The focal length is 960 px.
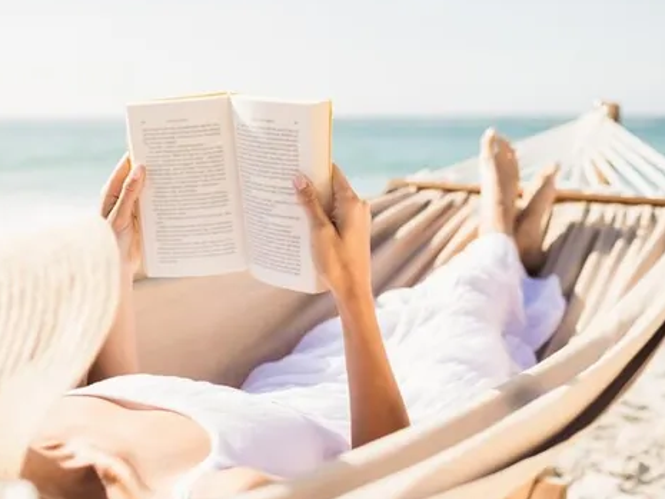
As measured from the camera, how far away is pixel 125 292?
1.27 metres

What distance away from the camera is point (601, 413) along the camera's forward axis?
101 centimetres

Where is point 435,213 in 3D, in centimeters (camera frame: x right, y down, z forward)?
(22, -8, 208)

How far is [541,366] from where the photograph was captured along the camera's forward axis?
0.97 m

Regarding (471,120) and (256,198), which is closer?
(256,198)

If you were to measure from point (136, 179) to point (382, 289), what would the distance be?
0.81 metres

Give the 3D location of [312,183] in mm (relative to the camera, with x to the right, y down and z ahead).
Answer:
(-21, -70, 1012)

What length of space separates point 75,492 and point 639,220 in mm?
1426

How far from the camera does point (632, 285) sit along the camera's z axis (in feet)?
5.49

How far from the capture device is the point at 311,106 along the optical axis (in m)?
0.99

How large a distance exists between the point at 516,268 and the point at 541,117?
34.3 ft

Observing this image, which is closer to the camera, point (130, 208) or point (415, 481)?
point (415, 481)

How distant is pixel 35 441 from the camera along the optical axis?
906 millimetres

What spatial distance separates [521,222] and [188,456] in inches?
43.8

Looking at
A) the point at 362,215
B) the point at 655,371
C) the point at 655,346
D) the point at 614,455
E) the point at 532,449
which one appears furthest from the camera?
the point at 655,371

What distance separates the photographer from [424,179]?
90.7 inches

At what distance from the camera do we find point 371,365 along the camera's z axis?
1.06 metres

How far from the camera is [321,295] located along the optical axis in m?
1.69

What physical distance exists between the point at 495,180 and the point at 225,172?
0.97 m

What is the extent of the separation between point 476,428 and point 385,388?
10.2 inches

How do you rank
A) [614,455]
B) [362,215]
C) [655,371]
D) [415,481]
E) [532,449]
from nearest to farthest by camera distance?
[415,481] → [532,449] → [362,215] → [614,455] → [655,371]

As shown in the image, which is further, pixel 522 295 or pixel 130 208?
pixel 522 295

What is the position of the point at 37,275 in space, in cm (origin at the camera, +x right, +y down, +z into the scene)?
(-18, 2, 57)
